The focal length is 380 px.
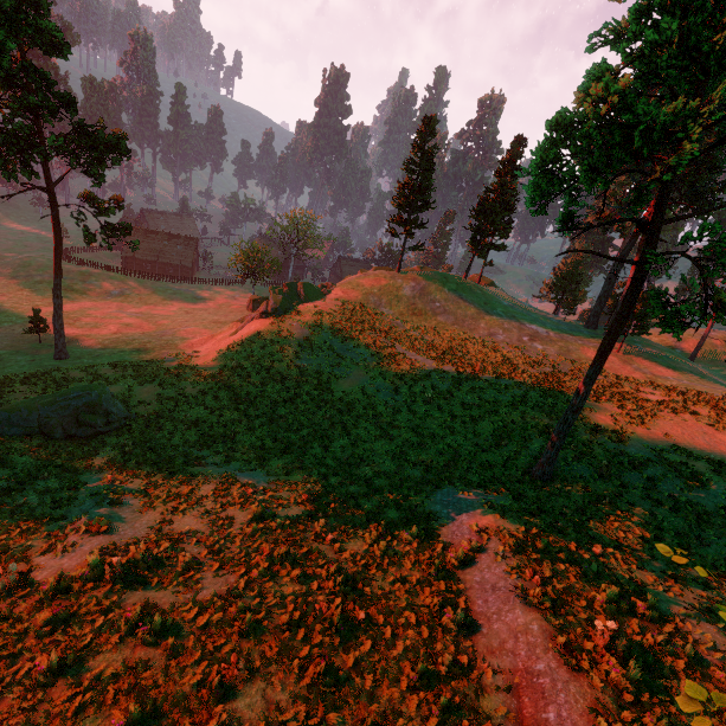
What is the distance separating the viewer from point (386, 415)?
78.1 ft

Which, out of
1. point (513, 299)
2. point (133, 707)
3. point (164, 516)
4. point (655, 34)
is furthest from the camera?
point (513, 299)

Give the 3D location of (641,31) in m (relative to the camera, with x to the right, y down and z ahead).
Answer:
(7.80, -9.30, 10.56)

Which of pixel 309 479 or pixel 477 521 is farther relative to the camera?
pixel 309 479

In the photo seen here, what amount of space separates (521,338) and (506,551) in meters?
29.8

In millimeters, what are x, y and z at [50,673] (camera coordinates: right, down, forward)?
(-5911, 5860, 7196)

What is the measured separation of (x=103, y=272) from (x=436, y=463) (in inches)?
2491

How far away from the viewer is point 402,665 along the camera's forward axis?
27.0 feet

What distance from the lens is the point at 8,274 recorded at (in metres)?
53.1

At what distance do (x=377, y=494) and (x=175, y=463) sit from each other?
32.4 feet

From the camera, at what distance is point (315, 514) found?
14.5 m

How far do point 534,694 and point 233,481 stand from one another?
1273 cm

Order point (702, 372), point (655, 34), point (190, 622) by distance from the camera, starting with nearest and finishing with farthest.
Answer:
point (190, 622) → point (655, 34) → point (702, 372)

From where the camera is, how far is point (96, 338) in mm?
40479

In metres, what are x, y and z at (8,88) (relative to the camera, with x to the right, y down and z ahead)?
(-22.42, -17.39, 23.55)

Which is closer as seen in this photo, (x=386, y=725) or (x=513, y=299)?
(x=386, y=725)

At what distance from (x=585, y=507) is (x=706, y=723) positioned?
15.4m

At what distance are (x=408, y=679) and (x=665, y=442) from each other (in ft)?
66.7

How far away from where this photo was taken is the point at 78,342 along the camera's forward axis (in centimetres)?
3864

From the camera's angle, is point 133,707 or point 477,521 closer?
point 133,707

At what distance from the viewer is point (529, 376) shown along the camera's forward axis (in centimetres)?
3035

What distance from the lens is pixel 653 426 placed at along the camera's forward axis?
74.0 feet

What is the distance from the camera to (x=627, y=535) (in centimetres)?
1452
